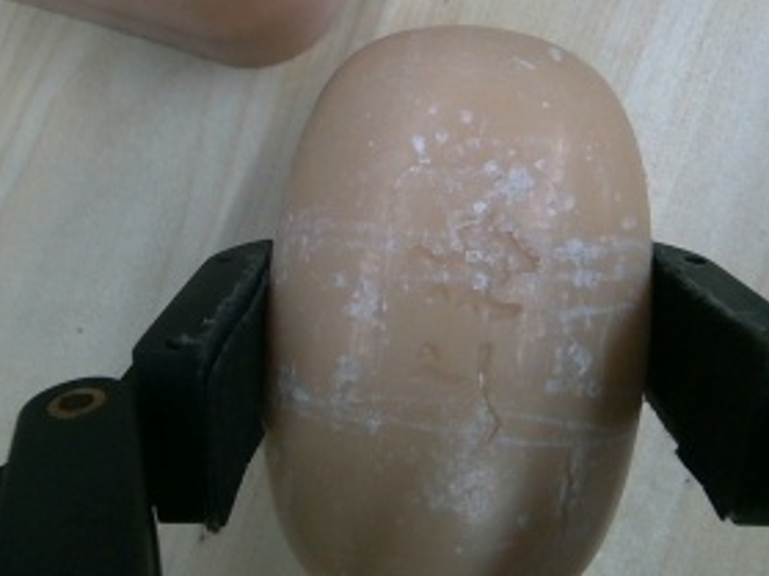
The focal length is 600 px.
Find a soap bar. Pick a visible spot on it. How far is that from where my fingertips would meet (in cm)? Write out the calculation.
Where the fingertips would meet: at (450, 285), depth ≈ 11.4 cm
Soap bar: at (461, 271), depth ≈ 7.3 cm
Forward = object depth - fingertip depth = 7.3 - 11.4 = -4.1 cm
Right of the fingertips ≈ -0.2 cm
Down from the fingertips ≈ -0.4 cm
Straight-line distance = √(forward² + right² + down²) = √((-4.1)² + (-0.2)² + (-0.4)²) = 4.1 cm
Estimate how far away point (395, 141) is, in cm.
7.5
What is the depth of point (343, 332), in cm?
7.4
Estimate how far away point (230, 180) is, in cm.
12.7
